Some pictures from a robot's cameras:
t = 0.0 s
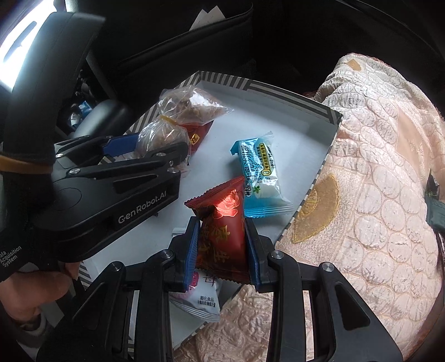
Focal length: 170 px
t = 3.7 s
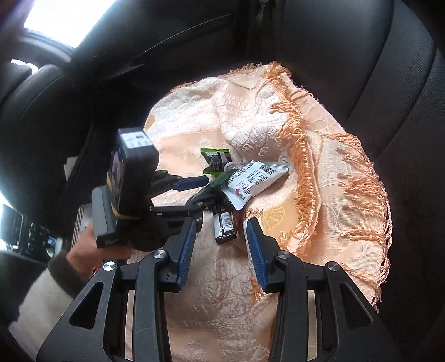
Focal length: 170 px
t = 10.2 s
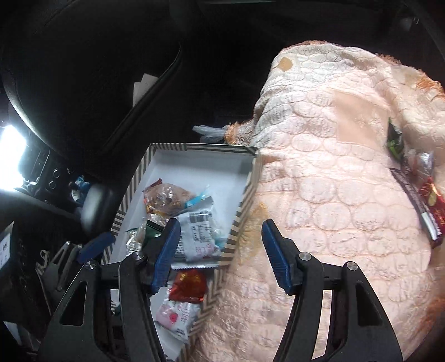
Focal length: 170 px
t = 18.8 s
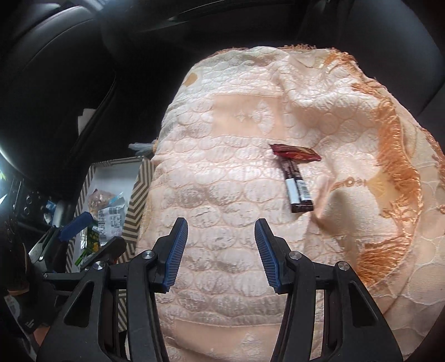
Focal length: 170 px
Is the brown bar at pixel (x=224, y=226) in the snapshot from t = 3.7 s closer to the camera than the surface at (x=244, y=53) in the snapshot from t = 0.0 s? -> Yes.
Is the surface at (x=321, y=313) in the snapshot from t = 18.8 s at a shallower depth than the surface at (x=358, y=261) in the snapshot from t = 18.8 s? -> No.
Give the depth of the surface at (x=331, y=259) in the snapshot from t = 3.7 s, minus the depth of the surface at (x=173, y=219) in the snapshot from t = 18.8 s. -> -135mm.
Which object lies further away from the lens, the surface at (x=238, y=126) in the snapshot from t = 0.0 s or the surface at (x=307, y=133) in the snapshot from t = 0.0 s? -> The surface at (x=238, y=126) in the snapshot from t = 0.0 s.
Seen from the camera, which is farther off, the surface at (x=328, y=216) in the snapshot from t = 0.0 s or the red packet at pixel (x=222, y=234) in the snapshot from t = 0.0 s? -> The surface at (x=328, y=216) in the snapshot from t = 0.0 s.
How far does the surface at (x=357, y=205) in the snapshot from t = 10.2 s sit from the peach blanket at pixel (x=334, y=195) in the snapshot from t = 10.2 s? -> ~32mm.
